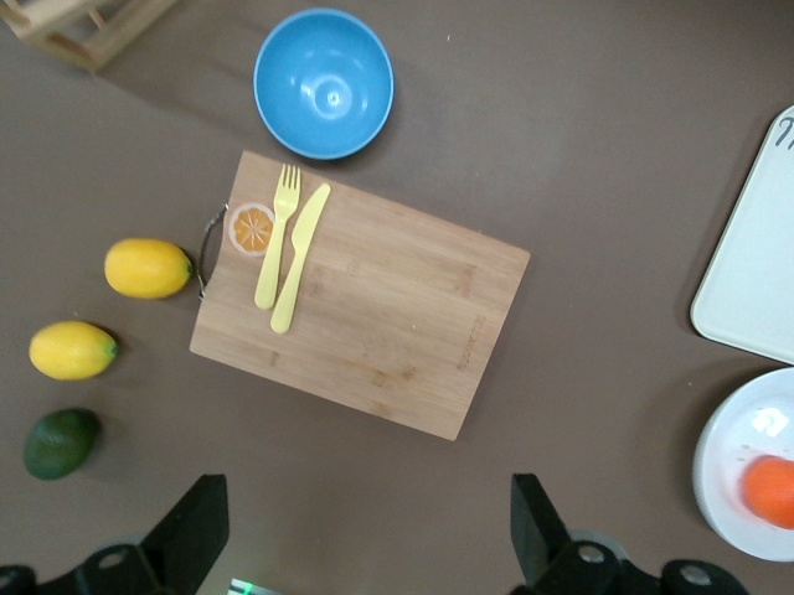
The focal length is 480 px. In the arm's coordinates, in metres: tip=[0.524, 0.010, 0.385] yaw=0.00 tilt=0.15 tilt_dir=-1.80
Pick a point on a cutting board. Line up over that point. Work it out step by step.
Cutting board: pixel (406, 294)
Spot straight below the gripper: (402, 280)
Offset right in the image ≈ 0.004 m
Offset up in the image ≈ -0.016 m
Image right, in the arm's axes = (cos(yaw), sin(yaw)) = (cos(0.00), sin(0.00)) = (1.000, 0.000)
Image up, in the arm's axes = (-sin(yaw), cos(yaw)) = (0.000, 1.000)
Move = offset right · image right + offset up · image up = 0.004 · (1.000, 0.000) + (-0.016) · (0.000, 1.000) = (0.004, -0.016) m
Target = tip + move = (0.524, 0.010) + (0.004, -0.016) = (0.528, -0.006) m
Distance to move = √(0.004² + (-0.016)²) = 0.016 m
Already lined up (within 0.02 m)? 0.016 < 0.02, so yes
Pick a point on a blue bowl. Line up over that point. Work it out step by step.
Blue bowl: pixel (324, 77)
Spot straight below the gripper: (402, 280)
Offset right in the image ≈ -0.076 m
Offset up in the image ≈ 0.212 m
Image right, in the arm's axes = (cos(yaw), sin(yaw)) = (cos(0.00), sin(0.00)) = (1.000, 0.000)
Image up, in the arm's axes = (-sin(yaw), cos(yaw)) = (0.000, 1.000)
Move = offset right · image right + offset up · image up = -0.076 · (1.000, 0.000) + 0.212 · (0.000, 1.000) = (-0.076, 0.212) m
Target = tip + move = (0.524, 0.010) + (-0.076, 0.212) = (0.448, 0.222) m
Distance to move = √((-0.076)² + 0.212²) = 0.225 m
Already lined up (within 0.02 m)? 0.225 ≥ 0.02, so no
